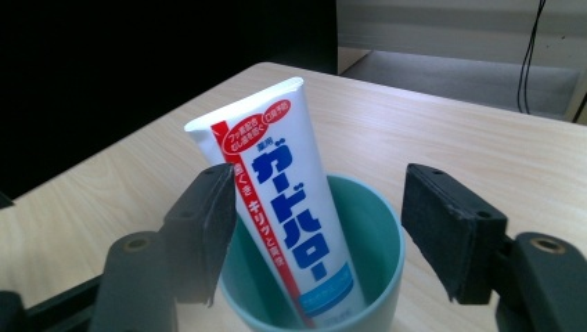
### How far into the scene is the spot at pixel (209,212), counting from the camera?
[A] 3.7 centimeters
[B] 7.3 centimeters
[B] 7.3 centimeters

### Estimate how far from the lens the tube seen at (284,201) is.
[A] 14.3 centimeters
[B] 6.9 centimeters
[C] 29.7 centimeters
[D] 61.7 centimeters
[A] 14.3 centimeters

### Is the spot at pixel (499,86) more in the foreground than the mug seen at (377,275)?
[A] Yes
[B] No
[B] No

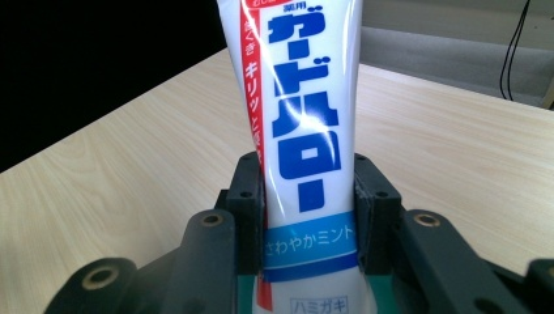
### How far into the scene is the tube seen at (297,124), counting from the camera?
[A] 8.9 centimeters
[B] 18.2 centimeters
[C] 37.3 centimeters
[A] 8.9 centimeters

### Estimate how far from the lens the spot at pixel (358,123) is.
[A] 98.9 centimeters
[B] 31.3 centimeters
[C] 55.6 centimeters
[B] 31.3 centimeters

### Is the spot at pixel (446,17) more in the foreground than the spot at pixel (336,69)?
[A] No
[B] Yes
[A] No

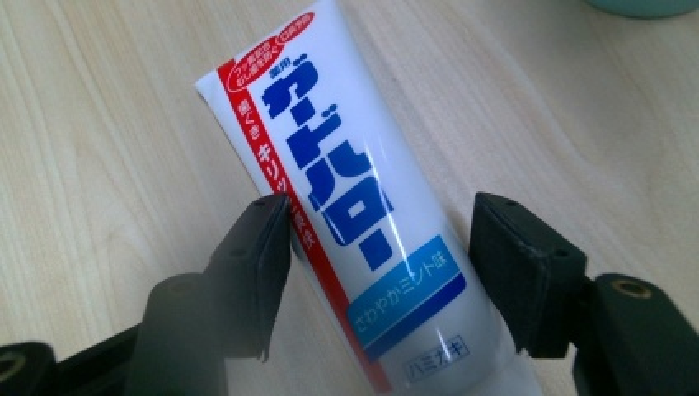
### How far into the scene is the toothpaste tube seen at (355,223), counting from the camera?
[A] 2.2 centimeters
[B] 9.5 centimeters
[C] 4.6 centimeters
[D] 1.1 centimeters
[B] 9.5 centimeters

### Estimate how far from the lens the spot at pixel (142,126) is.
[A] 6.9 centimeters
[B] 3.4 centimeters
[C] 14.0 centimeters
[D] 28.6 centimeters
[C] 14.0 centimeters

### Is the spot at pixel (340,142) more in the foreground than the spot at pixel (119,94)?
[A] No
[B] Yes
[B] Yes

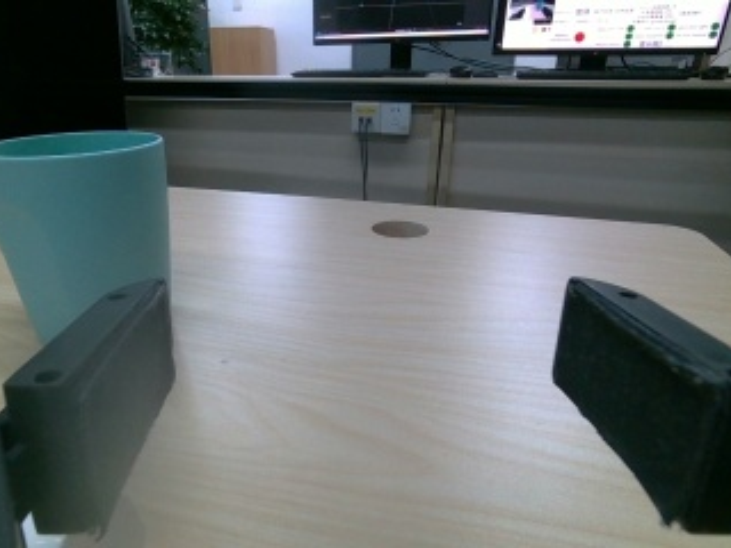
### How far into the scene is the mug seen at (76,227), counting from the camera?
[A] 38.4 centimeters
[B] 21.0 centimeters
[B] 21.0 centimeters

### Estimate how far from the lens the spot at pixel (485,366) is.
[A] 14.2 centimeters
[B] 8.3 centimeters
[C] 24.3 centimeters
[C] 24.3 centimeters

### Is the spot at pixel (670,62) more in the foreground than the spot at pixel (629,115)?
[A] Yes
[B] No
[B] No

